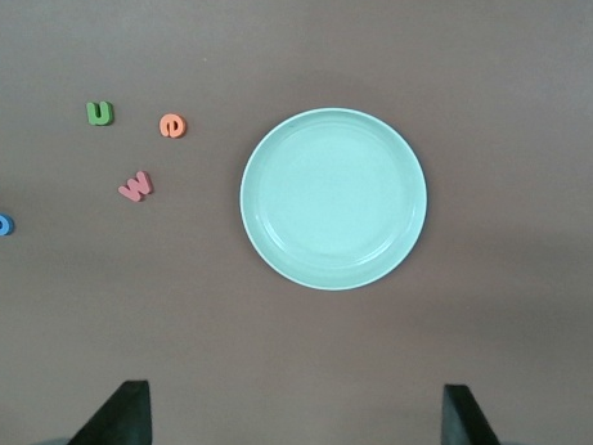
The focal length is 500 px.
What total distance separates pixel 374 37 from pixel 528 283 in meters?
0.325

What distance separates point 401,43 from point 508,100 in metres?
0.129

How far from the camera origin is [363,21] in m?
0.507

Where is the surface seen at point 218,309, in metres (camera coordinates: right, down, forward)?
(-0.092, 0.103, 0.601)

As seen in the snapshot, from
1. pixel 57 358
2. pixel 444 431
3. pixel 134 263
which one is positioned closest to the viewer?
pixel 444 431

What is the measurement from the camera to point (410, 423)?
2.012 feet

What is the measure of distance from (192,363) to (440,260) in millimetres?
325

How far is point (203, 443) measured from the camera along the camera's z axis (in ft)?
2.127

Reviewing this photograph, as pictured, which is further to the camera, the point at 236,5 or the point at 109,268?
the point at 109,268

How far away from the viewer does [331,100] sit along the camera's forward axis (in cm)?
53.0

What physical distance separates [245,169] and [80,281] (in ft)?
0.795

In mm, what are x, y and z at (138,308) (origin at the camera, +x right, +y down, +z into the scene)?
(-188, 102, 611)

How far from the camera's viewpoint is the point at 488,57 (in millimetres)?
503

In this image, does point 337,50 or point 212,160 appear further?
point 212,160

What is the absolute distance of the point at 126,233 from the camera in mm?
589

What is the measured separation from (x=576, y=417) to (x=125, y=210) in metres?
0.597

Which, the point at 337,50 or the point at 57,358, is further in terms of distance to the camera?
the point at 57,358

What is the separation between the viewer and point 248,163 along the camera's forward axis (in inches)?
20.74

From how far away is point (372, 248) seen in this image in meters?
0.560

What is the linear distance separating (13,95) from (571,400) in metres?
0.738

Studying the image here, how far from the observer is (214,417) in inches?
25.09

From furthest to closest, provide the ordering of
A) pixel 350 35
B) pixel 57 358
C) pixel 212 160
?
pixel 57 358, pixel 212 160, pixel 350 35

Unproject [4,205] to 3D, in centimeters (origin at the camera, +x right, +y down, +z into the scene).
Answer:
(-33.5, -2.0, 59.4)
